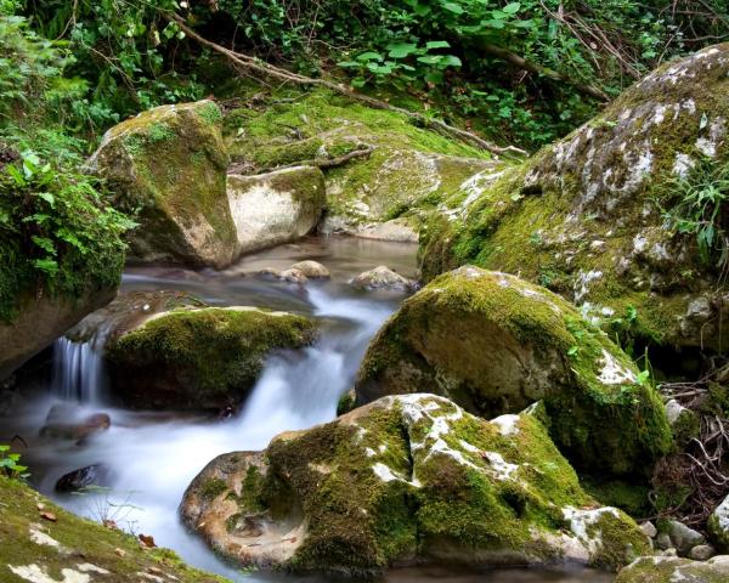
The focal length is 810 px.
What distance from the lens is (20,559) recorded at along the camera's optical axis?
1.79 metres

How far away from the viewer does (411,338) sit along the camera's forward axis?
429 cm

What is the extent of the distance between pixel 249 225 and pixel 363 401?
3.77 metres

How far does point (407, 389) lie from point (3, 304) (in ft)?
6.72

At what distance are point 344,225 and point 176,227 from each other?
9.06 feet

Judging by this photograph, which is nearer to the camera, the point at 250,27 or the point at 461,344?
the point at 461,344

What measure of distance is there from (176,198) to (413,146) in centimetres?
404

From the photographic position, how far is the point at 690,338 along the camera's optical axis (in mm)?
4516

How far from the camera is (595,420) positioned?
397 cm

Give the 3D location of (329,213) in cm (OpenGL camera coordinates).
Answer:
(-40, 89, -922)

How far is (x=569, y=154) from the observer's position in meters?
5.70

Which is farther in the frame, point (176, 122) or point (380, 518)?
point (176, 122)

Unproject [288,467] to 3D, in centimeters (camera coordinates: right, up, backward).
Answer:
(-33, -77, -353)

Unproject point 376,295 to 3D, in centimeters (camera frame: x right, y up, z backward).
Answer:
(9, -3, -650)

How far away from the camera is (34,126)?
16.4ft

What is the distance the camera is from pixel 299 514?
3.48 meters

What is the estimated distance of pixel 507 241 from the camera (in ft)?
19.0

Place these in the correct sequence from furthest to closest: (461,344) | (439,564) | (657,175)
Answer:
(657,175), (461,344), (439,564)

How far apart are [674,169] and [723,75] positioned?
0.67 metres

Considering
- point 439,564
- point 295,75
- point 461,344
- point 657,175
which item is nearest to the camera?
point 439,564

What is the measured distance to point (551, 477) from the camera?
354cm

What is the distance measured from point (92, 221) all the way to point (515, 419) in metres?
2.29
